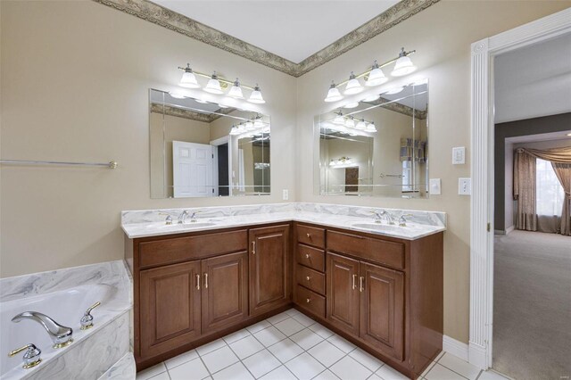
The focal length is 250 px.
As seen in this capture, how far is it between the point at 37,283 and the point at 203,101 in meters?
1.84

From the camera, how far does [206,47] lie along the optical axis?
2354 millimetres

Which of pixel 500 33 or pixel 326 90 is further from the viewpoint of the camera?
pixel 326 90

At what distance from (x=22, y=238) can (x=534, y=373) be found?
11.0 feet

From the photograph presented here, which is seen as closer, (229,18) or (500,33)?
(500,33)

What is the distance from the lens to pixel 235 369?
1604mm

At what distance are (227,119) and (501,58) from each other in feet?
9.79

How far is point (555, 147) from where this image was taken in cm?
578

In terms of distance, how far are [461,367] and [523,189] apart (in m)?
6.89

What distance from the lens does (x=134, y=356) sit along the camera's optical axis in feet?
4.99

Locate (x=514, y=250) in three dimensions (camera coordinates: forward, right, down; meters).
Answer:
(4.47, 4.16, 1.09)

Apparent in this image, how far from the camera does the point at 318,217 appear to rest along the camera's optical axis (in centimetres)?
238

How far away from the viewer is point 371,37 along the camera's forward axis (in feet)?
7.44

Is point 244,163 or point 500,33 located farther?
point 244,163

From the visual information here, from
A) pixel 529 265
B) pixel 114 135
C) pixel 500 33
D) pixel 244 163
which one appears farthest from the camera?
pixel 529 265

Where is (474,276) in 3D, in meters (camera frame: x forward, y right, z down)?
(1.64, 1.26, 0.58)

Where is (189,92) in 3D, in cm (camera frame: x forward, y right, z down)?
(226, -88, -90)

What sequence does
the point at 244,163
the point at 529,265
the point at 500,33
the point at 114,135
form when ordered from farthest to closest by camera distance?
the point at 529,265 → the point at 244,163 → the point at 114,135 → the point at 500,33

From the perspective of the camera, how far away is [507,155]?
619cm

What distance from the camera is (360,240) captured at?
1.74 meters

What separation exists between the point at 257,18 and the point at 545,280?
4.40m

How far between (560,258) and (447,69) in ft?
14.2

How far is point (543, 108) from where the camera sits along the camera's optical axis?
4305 mm
